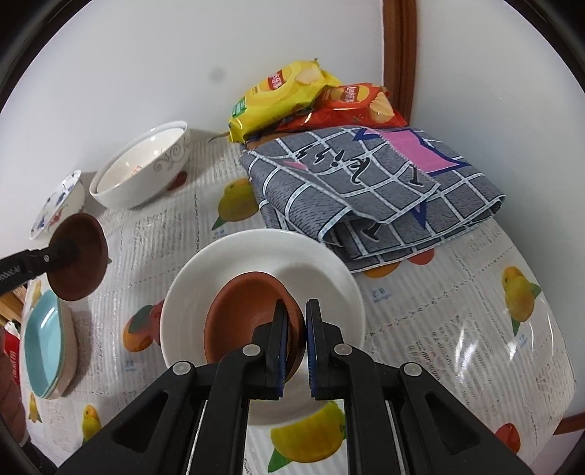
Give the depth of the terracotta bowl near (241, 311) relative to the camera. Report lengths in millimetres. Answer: 131 mm
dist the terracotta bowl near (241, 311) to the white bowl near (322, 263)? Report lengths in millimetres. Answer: 58 mm
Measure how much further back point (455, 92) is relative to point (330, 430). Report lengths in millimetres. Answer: 148 mm
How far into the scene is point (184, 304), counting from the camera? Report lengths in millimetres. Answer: 132 mm
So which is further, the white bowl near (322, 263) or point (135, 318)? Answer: point (135, 318)
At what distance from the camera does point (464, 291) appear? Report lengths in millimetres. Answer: 166 mm
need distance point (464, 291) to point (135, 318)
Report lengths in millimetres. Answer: 325 mm
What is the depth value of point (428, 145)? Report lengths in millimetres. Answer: 233 mm
